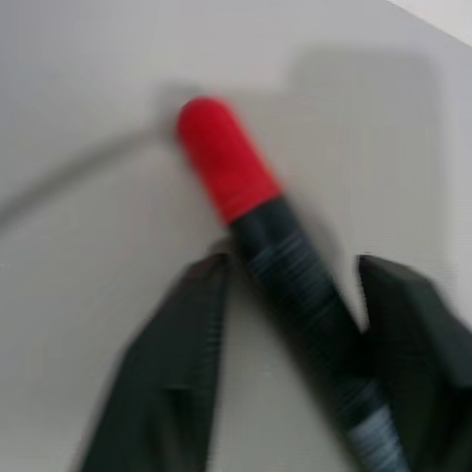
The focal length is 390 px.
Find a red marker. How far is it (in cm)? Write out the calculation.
Location: (225, 162)
Edge pixels: (269, 302), (327, 269)
Apparent size = sqrt((327 - 269)**2 + (302 - 269)**2) = 67 px
Physical size ~ 1.6 cm
Distance from the camera = focal length * physical size / apparent size = 390 * 1.6 / 67 = 9.3 cm
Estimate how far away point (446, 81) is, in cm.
11.6
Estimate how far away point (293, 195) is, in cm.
9.6
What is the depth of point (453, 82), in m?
0.116
